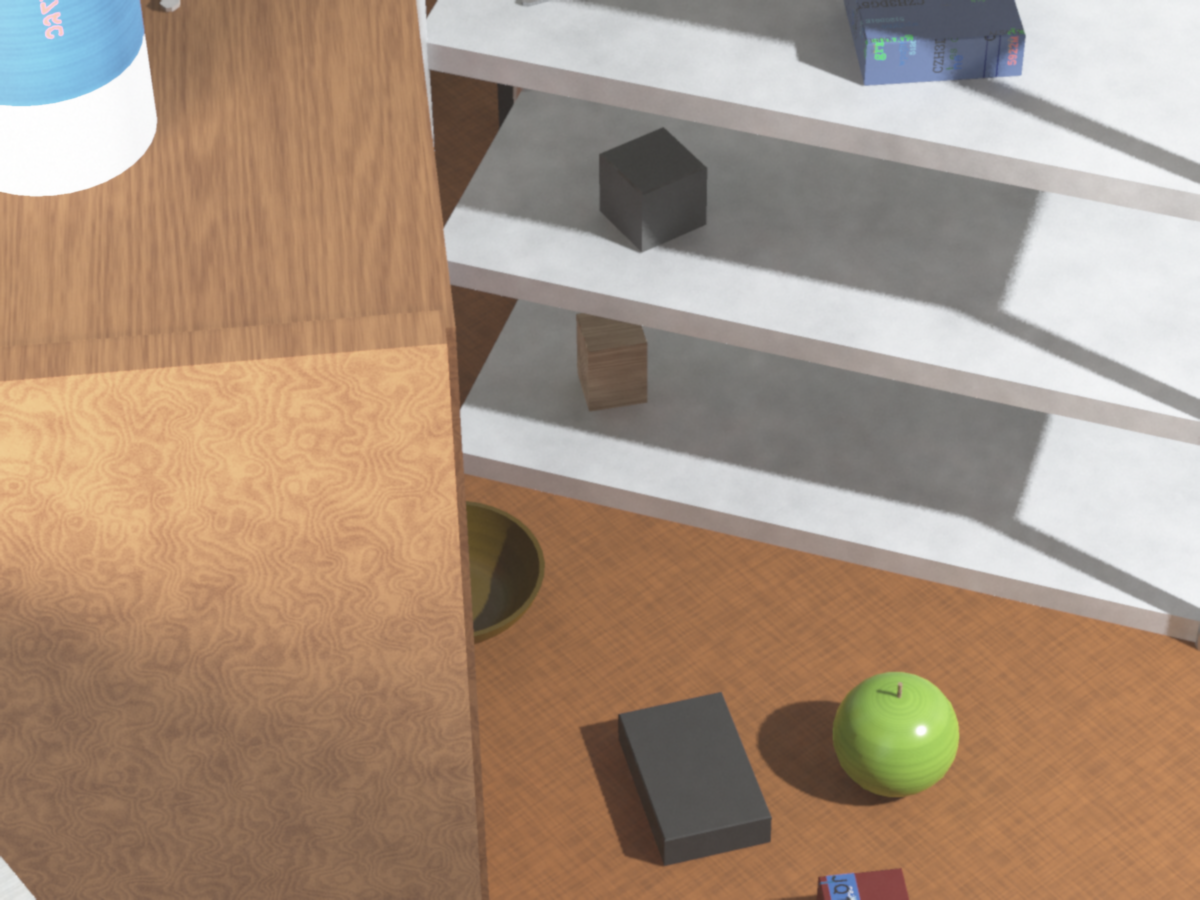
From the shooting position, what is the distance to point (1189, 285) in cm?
168.0

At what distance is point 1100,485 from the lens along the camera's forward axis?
5.846 feet

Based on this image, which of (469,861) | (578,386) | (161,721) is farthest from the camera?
(578,386)

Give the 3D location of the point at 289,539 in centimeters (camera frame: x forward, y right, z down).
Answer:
(108.0, -11.1, 3.2)

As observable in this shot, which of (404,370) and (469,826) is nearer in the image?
(404,370)

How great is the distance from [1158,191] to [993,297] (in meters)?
0.18

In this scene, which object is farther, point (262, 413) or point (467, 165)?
point (467, 165)

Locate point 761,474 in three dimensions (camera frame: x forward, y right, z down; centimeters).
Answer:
(179.1, 9.6, 1.4)

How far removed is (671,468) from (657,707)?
0.625ft

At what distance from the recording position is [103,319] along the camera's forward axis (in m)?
1.03

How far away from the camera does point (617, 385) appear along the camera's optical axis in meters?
1.82

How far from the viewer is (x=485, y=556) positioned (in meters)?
1.76

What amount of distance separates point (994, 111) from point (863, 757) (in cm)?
34.7

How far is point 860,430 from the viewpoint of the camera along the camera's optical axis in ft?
5.96

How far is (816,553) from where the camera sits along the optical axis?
1768 millimetres

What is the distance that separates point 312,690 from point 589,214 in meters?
0.64

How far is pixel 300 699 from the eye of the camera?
44.92 inches

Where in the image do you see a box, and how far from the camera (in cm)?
(694,778), 162.1 cm
